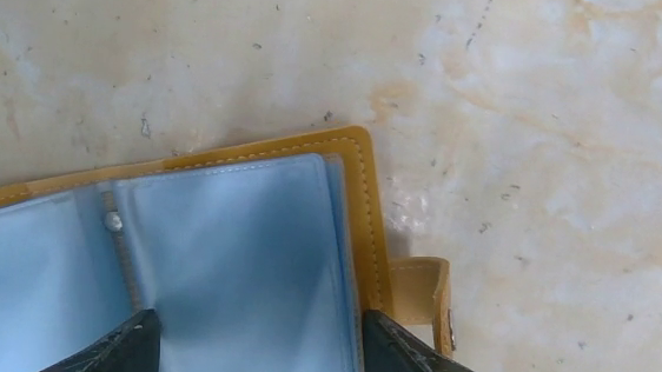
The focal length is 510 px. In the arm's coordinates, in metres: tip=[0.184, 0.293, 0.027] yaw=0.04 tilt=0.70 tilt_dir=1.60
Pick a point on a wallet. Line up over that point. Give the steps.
Wallet: pixel (226, 237)
Going straight down, the gripper lands at: (260, 319)
Gap right in the image ≈ -0.009 m
Gap up in the image ≈ 0.024 m
Image right, in the arm's axes = (cos(yaw), sin(yaw)) = (cos(0.04), sin(0.04)) = (0.999, 0.040)
Image up, in the arm's axes = (-sin(yaw), cos(yaw)) = (-0.040, 0.999)
Move = gap right * image right + gap up * image up = -0.009 * (0.999, 0.040) + 0.024 * (-0.040, 0.999) = (-0.010, 0.024) m
Target = tip + move = (0.184, 0.293) + (-0.010, 0.024) = (0.174, 0.317) m
Length of the move = sqrt((-0.010)^2 + 0.024^2) = 0.026 m
Lined up before the move (within 0.02 m)? 0.026 >= 0.02, so no
